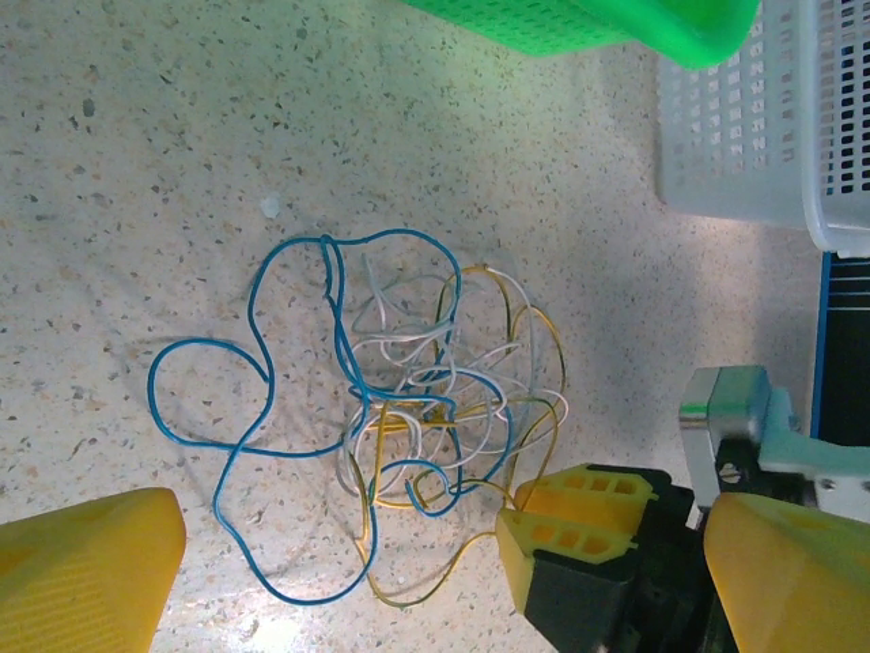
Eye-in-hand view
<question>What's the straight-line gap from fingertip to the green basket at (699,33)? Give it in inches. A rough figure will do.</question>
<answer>9 inches.</answer>
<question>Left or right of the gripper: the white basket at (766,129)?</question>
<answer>Right.</answer>
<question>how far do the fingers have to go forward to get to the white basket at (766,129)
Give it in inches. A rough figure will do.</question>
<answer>10 inches.</answer>
